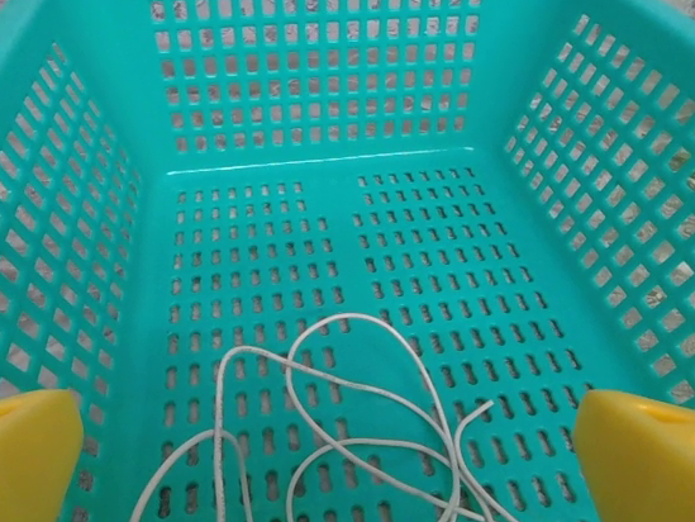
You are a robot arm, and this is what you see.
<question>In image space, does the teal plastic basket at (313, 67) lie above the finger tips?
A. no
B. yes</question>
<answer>B</answer>
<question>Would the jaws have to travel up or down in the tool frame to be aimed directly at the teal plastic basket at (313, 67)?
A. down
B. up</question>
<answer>B</answer>
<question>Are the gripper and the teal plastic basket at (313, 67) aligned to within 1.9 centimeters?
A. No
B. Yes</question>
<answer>A</answer>
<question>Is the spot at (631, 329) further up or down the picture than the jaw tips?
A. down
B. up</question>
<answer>B</answer>
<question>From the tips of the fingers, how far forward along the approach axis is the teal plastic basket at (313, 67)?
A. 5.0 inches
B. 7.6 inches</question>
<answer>B</answer>
